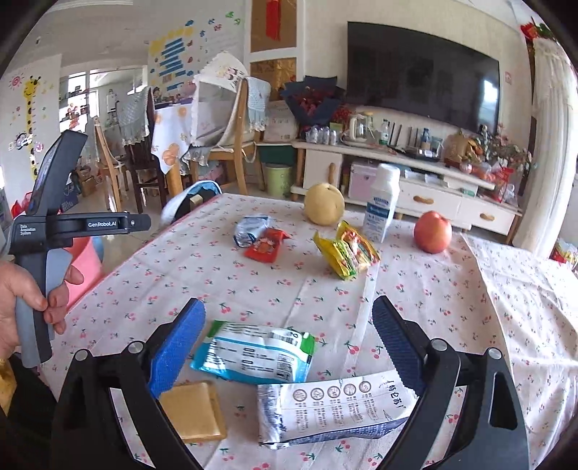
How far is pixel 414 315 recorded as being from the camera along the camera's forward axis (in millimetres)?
243

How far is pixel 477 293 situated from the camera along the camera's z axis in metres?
0.26

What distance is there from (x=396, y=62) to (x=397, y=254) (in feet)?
5.07

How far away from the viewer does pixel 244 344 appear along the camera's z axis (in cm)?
18.7

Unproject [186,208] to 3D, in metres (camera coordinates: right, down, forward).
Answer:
(-0.290, -0.085, 0.566)

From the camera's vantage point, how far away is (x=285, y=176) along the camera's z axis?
5.296 feet

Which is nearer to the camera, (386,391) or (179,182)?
(386,391)

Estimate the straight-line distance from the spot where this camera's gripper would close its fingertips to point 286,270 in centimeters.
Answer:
19.1

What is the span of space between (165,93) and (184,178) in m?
1.34

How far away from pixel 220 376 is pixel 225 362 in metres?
0.02

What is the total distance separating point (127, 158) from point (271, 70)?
133.3 centimetres

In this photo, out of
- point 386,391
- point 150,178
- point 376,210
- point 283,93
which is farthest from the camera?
point 150,178

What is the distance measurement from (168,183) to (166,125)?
408mm

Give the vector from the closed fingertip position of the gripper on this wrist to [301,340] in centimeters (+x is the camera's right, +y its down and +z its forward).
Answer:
(0.9, 6.4, 7.6)

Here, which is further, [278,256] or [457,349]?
[278,256]

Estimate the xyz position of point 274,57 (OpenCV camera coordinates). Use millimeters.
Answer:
(-128, -1466, 1346)

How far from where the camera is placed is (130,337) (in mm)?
199

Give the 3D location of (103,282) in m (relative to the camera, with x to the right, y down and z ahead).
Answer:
(-0.311, 0.072, 0.268)

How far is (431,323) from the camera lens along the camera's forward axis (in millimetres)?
229

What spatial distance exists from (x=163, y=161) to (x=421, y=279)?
58.28 inches

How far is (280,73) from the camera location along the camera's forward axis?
4.635ft

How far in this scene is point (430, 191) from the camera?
121.0 centimetres

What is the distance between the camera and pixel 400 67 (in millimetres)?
1064

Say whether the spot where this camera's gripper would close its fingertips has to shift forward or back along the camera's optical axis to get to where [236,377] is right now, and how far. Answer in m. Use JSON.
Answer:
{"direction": "forward", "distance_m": 0.047}

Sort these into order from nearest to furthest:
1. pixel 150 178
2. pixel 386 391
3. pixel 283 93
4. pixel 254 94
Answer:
1. pixel 386 391
2. pixel 254 94
3. pixel 283 93
4. pixel 150 178

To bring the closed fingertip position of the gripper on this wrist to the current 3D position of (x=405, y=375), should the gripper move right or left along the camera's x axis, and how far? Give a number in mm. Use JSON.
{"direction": "right", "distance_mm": 45}
